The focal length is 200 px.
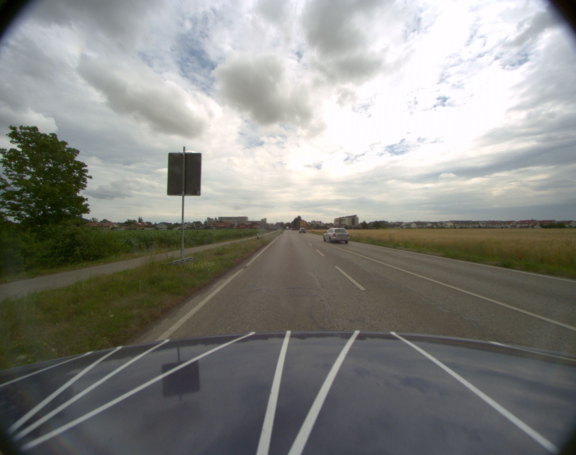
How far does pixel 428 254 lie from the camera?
11668mm

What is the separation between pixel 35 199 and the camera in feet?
30.0

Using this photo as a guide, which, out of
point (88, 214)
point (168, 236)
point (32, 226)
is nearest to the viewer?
point (32, 226)

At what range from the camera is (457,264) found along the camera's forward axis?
29.4ft

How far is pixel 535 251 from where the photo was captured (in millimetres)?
8009

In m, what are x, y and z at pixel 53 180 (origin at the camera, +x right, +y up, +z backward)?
(-12.79, 2.70, -10.99)

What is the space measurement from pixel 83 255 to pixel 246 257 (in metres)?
7.55

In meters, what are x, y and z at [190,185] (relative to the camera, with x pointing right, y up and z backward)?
(-3.59, 1.61, -7.36)

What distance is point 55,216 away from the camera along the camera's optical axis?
448 inches

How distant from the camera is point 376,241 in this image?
1873 cm

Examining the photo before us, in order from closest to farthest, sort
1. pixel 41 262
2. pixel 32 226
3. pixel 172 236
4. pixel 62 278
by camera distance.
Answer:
pixel 62 278 → pixel 41 262 → pixel 32 226 → pixel 172 236

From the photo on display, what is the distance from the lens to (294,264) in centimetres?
934

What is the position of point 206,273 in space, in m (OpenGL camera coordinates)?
(-2.77, -1.45, -6.77)

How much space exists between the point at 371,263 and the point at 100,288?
924 centimetres

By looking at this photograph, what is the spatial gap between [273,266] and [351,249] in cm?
823

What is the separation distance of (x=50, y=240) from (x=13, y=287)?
3.73 metres

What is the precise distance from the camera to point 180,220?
23.9ft

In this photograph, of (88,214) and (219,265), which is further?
(88,214)

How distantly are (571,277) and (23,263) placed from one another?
59.9ft

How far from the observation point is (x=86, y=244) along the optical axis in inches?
382

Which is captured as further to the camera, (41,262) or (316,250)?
(316,250)

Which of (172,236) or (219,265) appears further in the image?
(172,236)

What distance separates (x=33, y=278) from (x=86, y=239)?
10.6 ft
